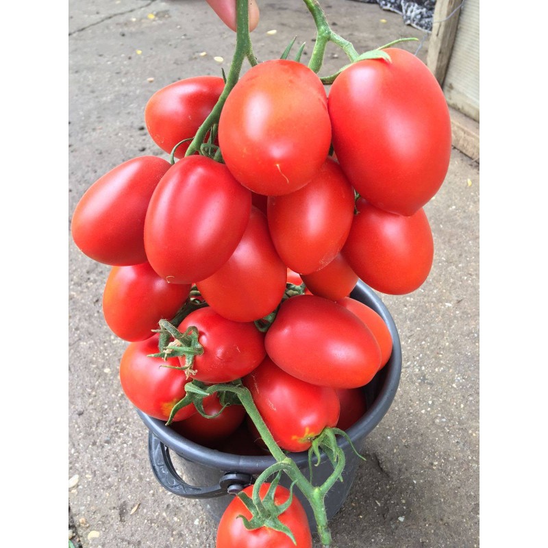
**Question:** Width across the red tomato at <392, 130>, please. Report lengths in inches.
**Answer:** 3.0

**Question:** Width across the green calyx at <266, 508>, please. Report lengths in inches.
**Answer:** 2.1

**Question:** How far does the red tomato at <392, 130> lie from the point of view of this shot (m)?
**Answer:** 0.551

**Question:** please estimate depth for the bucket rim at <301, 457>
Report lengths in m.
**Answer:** 0.696

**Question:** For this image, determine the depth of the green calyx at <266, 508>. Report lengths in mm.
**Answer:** 635

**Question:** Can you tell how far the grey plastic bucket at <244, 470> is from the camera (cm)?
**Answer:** 68.6

